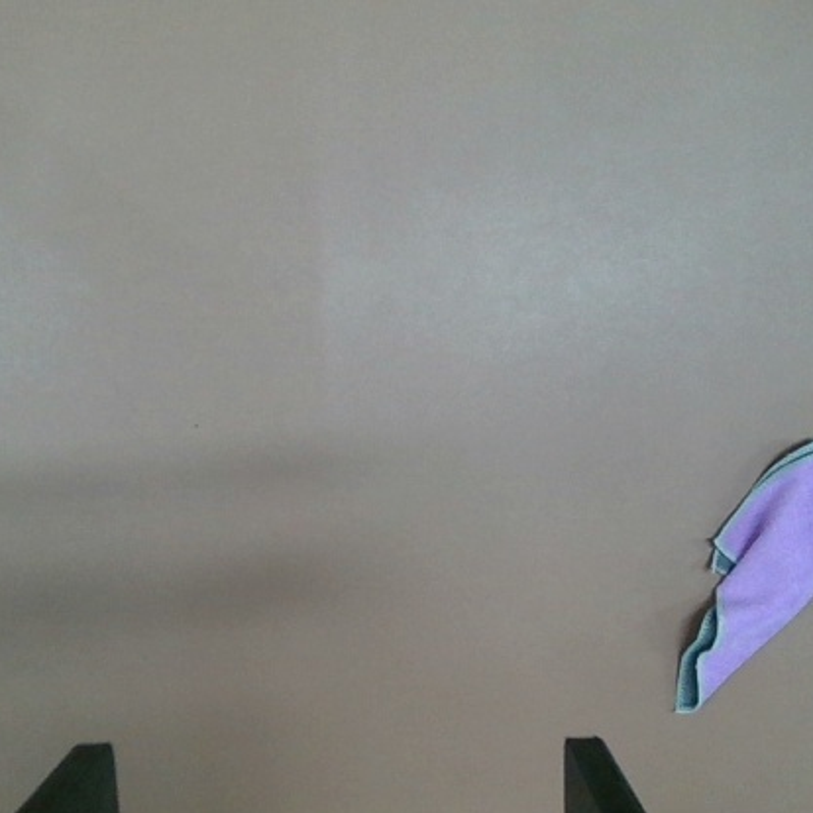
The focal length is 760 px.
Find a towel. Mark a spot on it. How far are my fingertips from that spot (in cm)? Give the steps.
Where the fingertips would meet: at (345, 751), depth ≈ 16.4 cm
Towel: at (786, 539), depth ≈ 63.7 cm
Ahead = object depth − fingertip depth = 63.7 − 16.4 = 47.3 cm
Right of the fingertips ≈ 34.0 cm
Down from the fingertips ≈ -0.5 cm
Distance = √(ahead² + right² + down²) = √(47.3² + 34.0² + (-0.5)²) = 58.3 cm
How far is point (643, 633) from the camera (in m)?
0.656
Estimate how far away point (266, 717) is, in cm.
67.6
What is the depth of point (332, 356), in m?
0.624
